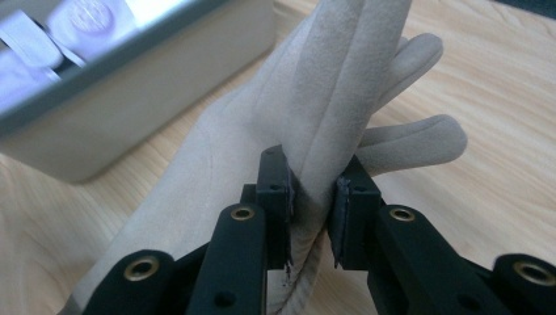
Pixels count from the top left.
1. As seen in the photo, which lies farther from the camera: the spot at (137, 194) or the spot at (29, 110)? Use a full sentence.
When the spot at (137, 194) and the spot at (29, 110) are compared by camera distance, the farther is the spot at (137, 194).
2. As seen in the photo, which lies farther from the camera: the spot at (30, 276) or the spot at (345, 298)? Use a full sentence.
When the spot at (30, 276) and the spot at (345, 298) are compared by camera distance, the farther is the spot at (30, 276).
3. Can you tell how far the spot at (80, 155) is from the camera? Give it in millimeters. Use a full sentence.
The spot at (80, 155) appears at a camera distance of 215 mm.
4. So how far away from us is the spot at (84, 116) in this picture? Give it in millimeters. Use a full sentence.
The range from the camera to the spot at (84, 116) is 196 mm.
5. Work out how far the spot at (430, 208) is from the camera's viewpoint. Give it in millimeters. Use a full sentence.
The camera sees the spot at (430, 208) at a depth of 190 mm.
